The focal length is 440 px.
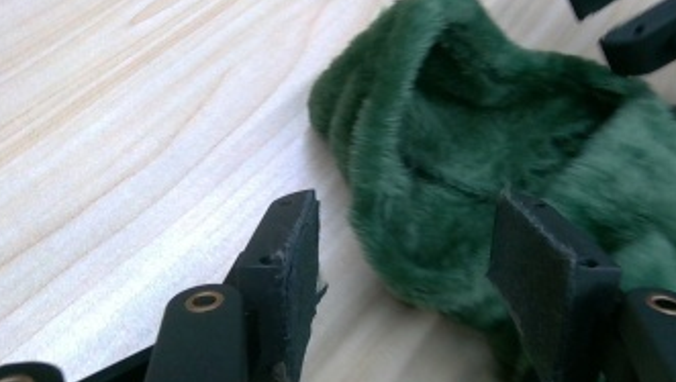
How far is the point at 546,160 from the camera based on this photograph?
0.539ft

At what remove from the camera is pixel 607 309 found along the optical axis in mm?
68

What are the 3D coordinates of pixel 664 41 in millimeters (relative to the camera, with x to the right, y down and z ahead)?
(107, -49, 138)

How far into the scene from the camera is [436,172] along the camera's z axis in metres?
0.171

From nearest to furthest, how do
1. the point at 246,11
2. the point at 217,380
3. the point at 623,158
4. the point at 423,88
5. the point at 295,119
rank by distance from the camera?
the point at 217,380
the point at 623,158
the point at 423,88
the point at 295,119
the point at 246,11

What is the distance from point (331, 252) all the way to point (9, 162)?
0.121m

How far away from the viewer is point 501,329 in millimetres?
133

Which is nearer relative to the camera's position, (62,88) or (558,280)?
(558,280)

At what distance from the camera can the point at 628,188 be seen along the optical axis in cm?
12.6

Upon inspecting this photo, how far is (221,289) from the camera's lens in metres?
0.073

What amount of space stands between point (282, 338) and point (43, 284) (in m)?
0.114

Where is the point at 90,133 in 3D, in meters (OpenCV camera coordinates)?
(-0.094, -0.022, 0.175)

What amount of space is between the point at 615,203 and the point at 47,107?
204 millimetres

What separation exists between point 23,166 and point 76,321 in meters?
0.062

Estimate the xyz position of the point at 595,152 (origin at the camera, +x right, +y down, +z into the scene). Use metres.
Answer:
(0.080, -0.012, 0.133)

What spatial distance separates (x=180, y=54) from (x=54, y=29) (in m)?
0.053

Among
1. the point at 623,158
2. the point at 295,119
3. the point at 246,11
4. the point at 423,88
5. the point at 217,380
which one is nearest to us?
the point at 217,380

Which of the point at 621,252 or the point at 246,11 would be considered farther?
the point at 246,11

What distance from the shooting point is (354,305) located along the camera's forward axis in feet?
0.514

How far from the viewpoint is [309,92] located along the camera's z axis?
0.195 metres

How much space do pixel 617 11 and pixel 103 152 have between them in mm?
273

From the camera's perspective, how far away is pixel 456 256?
15.6cm
